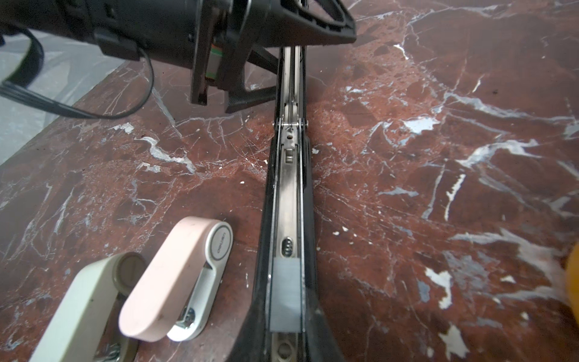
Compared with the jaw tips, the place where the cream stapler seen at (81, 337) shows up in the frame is lower.
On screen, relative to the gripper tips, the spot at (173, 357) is lower.
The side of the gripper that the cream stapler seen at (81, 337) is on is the left.
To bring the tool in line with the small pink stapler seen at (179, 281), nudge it left.
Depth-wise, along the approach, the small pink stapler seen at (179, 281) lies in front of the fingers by 1.3 cm.
